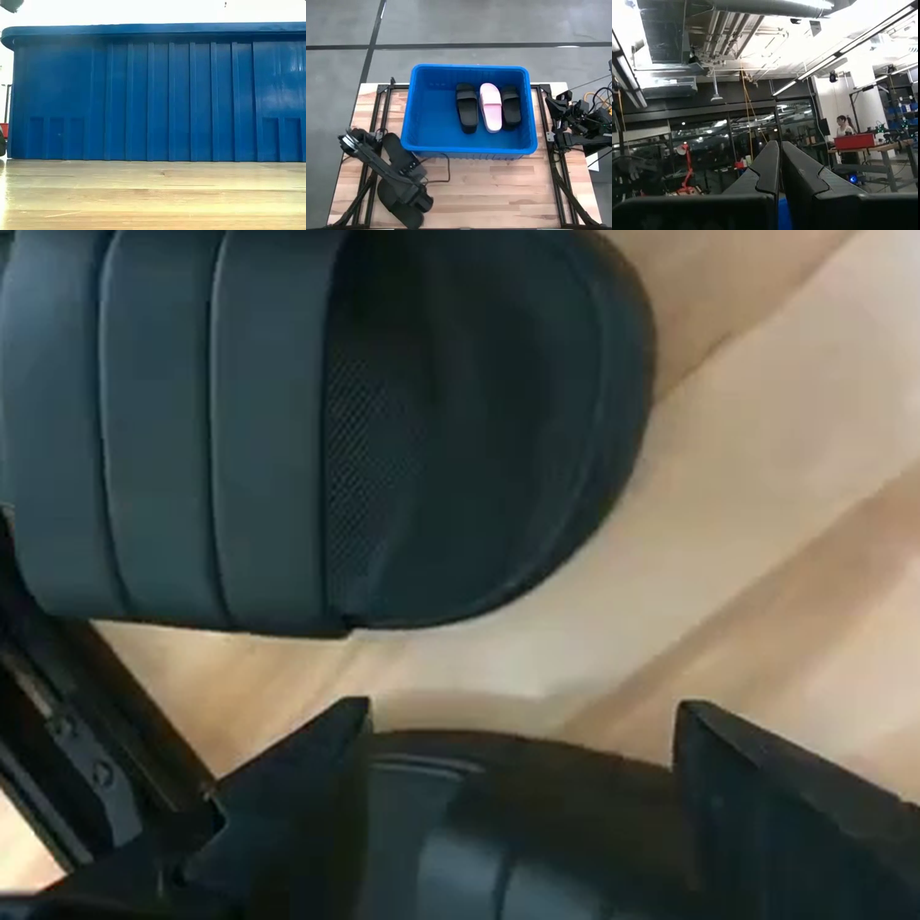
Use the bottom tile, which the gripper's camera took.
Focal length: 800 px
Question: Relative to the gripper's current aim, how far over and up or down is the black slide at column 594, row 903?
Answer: Right 0.7 inches / down 2.2 inches.

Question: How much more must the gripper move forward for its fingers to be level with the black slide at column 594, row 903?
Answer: Around 1.2 inches.

